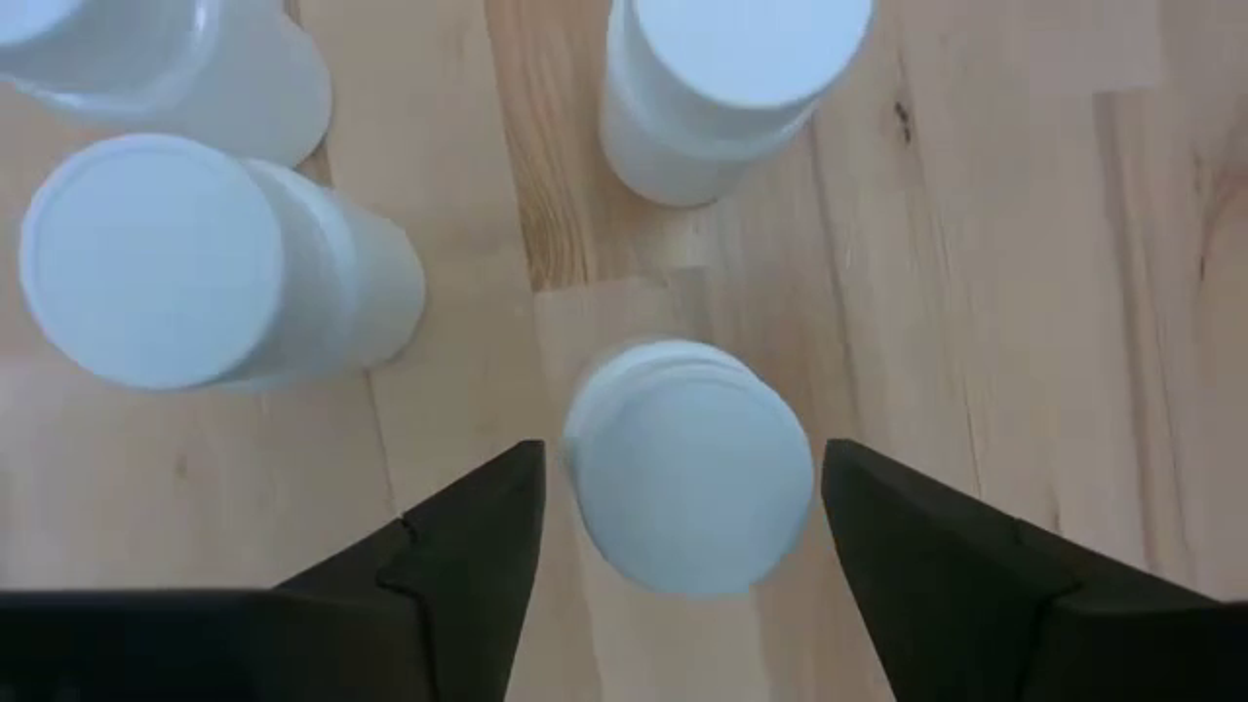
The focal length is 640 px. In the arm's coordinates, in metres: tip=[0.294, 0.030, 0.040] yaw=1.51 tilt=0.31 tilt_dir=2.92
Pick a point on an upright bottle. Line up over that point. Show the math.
Upright bottle: at (687, 465)
Going straight down, the gripper lands at: (685, 465)
Gap right in the picture ≈ -0.001 m
Gap up in the picture ≈ 0.004 m
Picture right, in the arm's axes = (cos(yaw), sin(yaw)) = (cos(1.51), sin(1.51)) = (0.061, 0.998)
Picture up, in the arm's axes = (-sin(yaw), cos(yaw)) = (-0.998, 0.061)
Move = gap right * picture right + gap up * picture up = -0.001 * (0.061, 0.998) + 0.004 * (-0.998, 0.061) = (-0.004, -0.001) m
Target = tip + move = (0.294, 0.030) + (-0.004, -0.001) = (0.290, 0.029) m
Distance to move = sqrt((-0.004)^2 + (-0.001)^2) = 0.004 m
Lined up before the move (within 0.02 m)? 0.004 < 0.02, so yes
